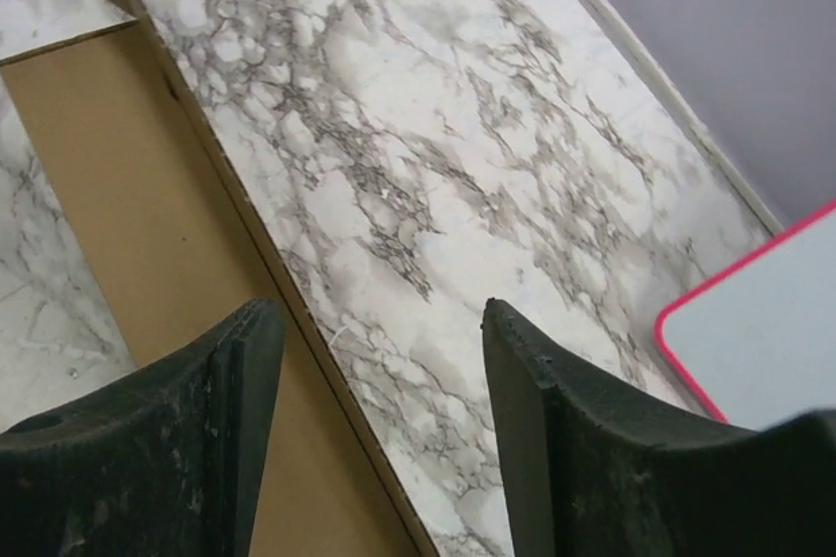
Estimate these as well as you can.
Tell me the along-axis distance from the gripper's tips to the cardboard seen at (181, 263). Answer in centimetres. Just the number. 5.9
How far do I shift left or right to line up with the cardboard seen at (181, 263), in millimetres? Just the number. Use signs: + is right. -81
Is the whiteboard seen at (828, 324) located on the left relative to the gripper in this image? no
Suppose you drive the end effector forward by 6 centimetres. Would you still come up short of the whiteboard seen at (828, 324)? yes
